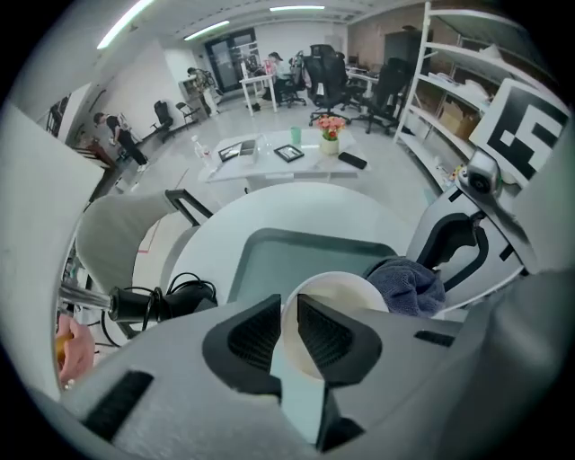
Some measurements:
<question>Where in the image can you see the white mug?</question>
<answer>[355, 293]</answer>
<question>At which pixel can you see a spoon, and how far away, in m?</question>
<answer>I can't answer that: there isn't a spoon in the photo.</answer>
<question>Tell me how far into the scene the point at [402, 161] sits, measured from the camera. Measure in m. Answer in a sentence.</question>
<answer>Seen from the camera, the point at [402, 161] lies at a depth of 1.278 metres.</answer>
